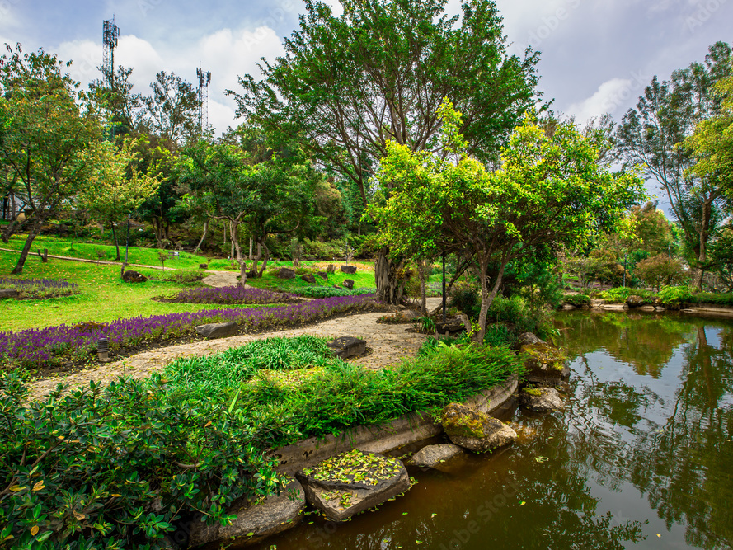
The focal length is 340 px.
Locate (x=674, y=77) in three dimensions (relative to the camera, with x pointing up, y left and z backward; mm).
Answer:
(14140, -22009, -23647)

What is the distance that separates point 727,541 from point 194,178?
18001mm

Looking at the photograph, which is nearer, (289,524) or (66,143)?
(289,524)

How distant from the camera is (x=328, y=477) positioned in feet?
12.2

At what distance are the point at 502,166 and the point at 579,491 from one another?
17.9 feet

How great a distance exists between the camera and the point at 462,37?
10.4 m

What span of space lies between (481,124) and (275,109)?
7553 mm

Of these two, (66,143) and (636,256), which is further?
(636,256)

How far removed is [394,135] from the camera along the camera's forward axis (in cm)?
1233

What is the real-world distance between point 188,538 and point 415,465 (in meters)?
2.64

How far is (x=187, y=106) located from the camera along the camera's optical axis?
44.0 meters

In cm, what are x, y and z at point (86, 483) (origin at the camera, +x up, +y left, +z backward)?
(-158, 211, -260)

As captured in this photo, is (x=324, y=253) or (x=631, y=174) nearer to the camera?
(x=631, y=174)

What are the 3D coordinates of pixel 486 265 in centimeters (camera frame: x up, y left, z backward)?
(21, -258, -722)

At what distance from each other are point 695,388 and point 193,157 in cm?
1897

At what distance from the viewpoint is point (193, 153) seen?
609 inches

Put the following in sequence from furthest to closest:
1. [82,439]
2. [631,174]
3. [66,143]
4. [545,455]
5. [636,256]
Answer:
[636,256] → [66,143] → [631,174] → [545,455] → [82,439]

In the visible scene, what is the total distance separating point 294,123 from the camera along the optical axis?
1229 cm

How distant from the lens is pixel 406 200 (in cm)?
669

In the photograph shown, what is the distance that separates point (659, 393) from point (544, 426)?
340 centimetres

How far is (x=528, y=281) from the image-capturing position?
1204 cm

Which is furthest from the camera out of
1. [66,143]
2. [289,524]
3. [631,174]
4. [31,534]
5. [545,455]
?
[66,143]

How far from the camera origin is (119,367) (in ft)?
19.6
